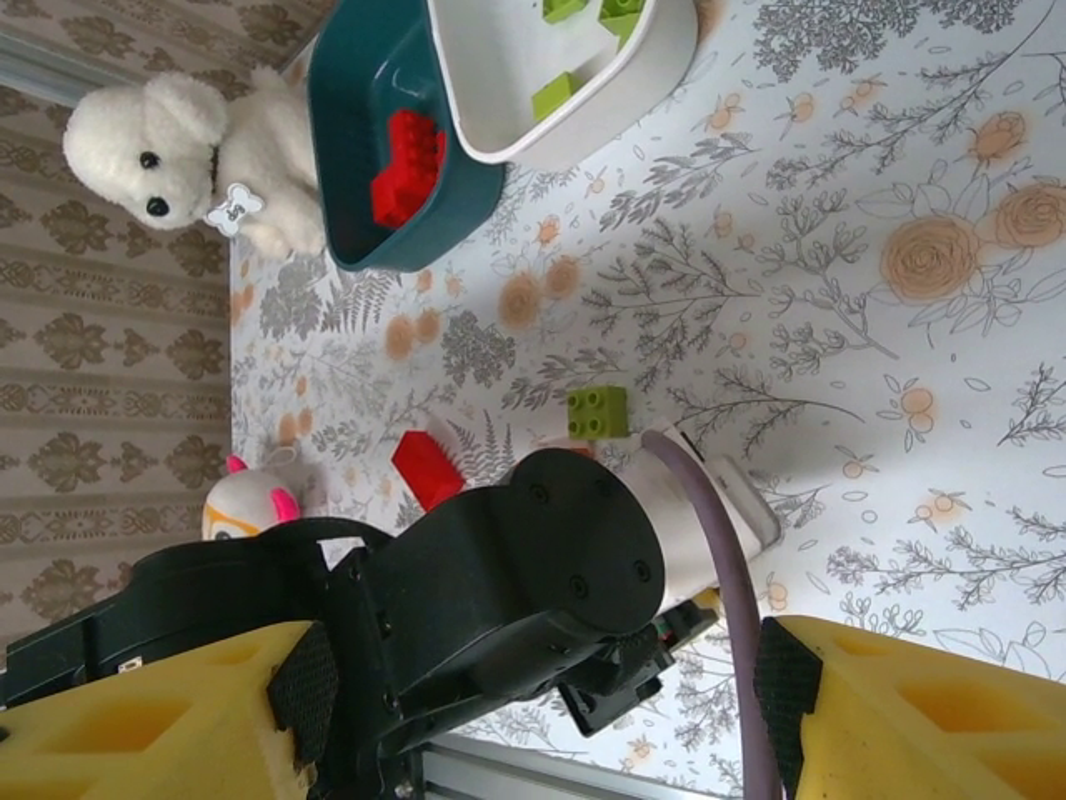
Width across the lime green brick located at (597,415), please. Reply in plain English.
roughly 3.6 cm

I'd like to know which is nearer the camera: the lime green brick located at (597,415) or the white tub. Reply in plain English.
It looks like the lime green brick is nearer.

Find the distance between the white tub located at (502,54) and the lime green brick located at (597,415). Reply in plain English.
Best guess: 27.6 cm.

